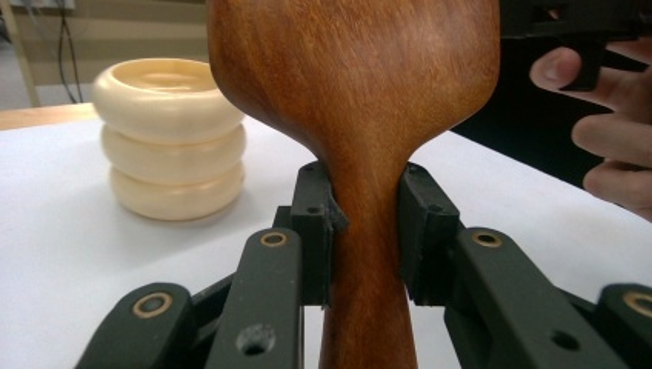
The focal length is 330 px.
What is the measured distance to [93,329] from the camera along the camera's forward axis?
17.9 cm

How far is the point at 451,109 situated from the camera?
0.081 m

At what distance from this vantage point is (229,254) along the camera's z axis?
0.239 metres

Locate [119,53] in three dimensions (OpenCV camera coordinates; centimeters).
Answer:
(-81.8, -52.2, 130.9)

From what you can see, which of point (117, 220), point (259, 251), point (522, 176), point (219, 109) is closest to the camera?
point (259, 251)

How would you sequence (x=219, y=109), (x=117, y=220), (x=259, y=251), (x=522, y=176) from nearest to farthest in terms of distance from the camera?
(x=259, y=251) → (x=219, y=109) → (x=117, y=220) → (x=522, y=176)

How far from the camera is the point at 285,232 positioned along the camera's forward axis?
70 millimetres

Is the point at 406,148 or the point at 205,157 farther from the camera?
the point at 205,157

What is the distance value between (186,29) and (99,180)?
4.414 ft

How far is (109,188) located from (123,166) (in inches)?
2.50

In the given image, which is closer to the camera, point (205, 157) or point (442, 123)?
point (442, 123)

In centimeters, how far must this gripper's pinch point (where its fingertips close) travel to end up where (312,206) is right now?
4.2

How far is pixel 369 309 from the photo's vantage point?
7.7 centimetres

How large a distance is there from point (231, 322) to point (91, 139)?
370mm

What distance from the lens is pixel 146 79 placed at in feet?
0.830

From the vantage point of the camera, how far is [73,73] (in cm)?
126.6

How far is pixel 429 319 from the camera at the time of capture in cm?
22.0

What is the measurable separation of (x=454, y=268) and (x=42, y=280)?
238 mm

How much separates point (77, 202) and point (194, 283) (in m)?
0.128

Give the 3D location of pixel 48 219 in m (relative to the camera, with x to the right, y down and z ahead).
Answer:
(-0.200, 0.025, 0.239)

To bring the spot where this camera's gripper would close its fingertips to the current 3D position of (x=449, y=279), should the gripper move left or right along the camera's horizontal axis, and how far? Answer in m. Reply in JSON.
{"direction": "right", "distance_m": 0.018}

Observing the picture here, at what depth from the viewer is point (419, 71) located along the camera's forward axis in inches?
3.07

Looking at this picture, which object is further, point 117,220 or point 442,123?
point 117,220

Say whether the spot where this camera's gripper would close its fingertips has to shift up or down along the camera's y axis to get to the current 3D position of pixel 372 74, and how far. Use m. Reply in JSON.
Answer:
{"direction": "up", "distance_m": 0.027}

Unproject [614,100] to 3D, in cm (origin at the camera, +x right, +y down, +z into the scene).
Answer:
(15.7, -4.6, 18.1)

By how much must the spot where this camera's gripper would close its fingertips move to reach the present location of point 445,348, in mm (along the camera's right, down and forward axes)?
(63, 98, 92)

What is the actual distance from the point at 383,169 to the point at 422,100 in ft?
0.062
